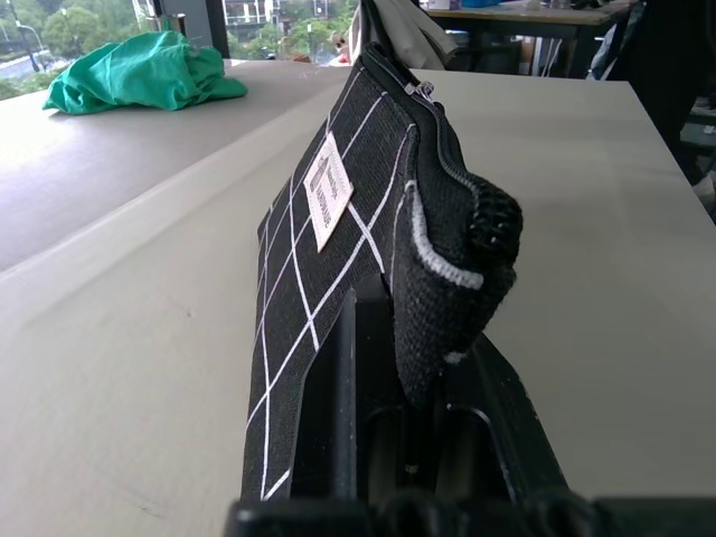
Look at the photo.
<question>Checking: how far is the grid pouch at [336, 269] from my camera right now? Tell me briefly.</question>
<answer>The depth of the grid pouch at [336, 269] is 13.8 cm.</answer>
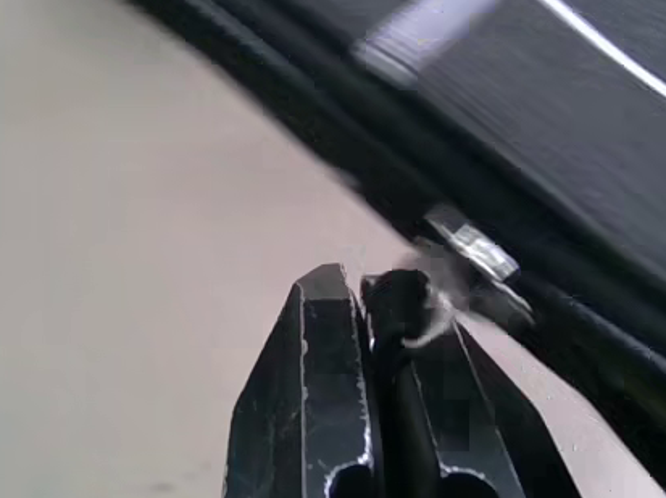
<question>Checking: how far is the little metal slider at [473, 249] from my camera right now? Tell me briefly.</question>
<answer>The depth of the little metal slider at [473, 249] is 7.6 cm.</answer>
